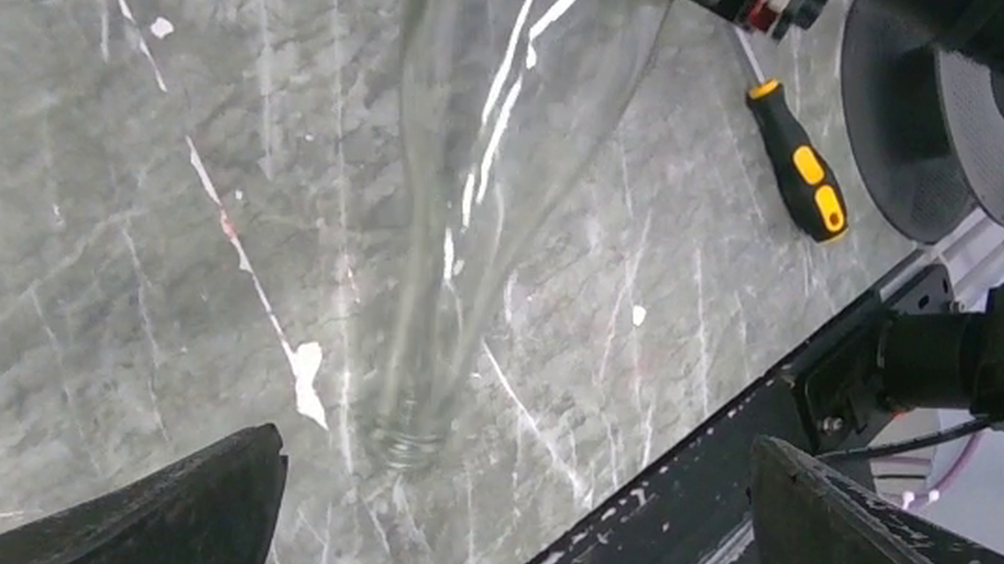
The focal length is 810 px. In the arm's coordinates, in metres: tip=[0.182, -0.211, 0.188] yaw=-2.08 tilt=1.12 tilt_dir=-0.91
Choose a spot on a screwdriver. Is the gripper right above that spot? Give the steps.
Screwdriver: at (810, 192)
Spot straight below the gripper: (219, 436)
Offset right in the picture ≈ 0.317 m
Offset up in the picture ≈ 0.144 m
Picture right, in the arm's axes = (cos(yaw), sin(yaw)) = (cos(-2.08), sin(-2.08)) = (-0.487, -0.873)
Picture up, in the arm's axes = (-sin(yaw), cos(yaw)) = (0.873, -0.487)
Move = offset right × picture right + offset up × picture up = 0.317 × (-0.487, -0.873) + 0.144 × (0.873, -0.487) = (-0.029, -0.347) m
Goal = tip + move = (0.182, -0.211) + (-0.029, -0.347) = (0.153, -0.558) m
Length of the move = √((-0.029)² + (-0.347)²) = 0.348 m
Lined up (within 0.02 m)? 0.348 ≥ 0.02, so no
